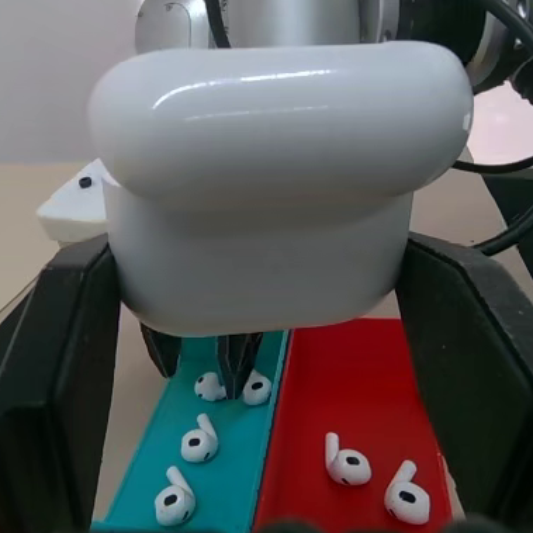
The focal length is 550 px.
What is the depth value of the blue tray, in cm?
Measured from the camera, the blue tray is 24.0cm away.
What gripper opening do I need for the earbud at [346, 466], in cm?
Width-wise, the earbud at [346, 466] comes in at 1.5cm.
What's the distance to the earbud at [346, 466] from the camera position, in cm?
The distance from the camera to the earbud at [346, 466] is 23.5cm.
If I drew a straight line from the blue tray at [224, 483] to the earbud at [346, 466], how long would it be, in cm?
The vector from the blue tray at [224, 483] to the earbud at [346, 466] has a length of 5.3cm.
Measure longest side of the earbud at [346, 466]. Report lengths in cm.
The estimated length of the earbud at [346, 466] is 2.3cm.
